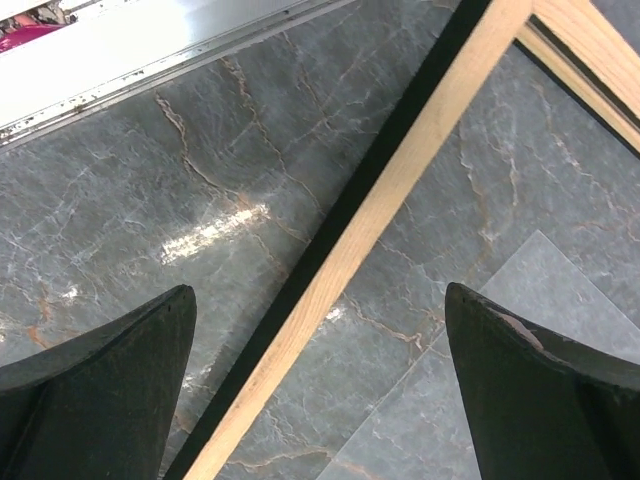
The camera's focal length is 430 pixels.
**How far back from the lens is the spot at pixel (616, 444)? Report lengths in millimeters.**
around 61 mm

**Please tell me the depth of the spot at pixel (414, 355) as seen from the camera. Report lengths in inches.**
around 9.5 in

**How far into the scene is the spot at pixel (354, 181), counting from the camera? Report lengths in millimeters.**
around 182 mm

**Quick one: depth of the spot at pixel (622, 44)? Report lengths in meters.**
around 0.172 m

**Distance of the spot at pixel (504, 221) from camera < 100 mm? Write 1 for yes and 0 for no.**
0

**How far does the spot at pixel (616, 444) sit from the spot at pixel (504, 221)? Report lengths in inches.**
around 6.4 in

